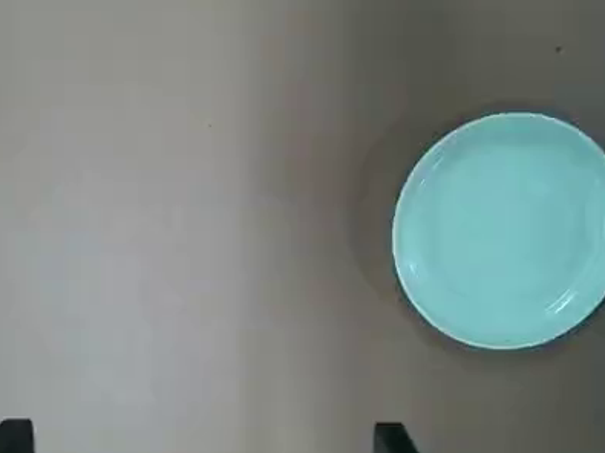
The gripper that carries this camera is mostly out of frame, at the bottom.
How far from the tips of my gripper is the green IKEA plate at (512, 228) (centimeters)? Roughly is fine. Say it as you would aloud.

forty-three centimetres

